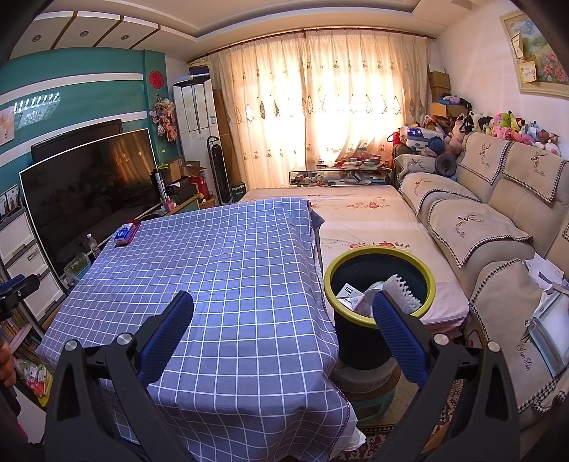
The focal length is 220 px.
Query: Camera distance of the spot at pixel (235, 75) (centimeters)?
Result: 241.0 cm.
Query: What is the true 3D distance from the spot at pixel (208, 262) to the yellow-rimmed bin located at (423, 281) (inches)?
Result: 18.0 in.
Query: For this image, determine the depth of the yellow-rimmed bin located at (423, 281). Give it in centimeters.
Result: 38.2 cm.
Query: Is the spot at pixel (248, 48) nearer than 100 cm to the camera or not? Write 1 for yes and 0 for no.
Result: 0
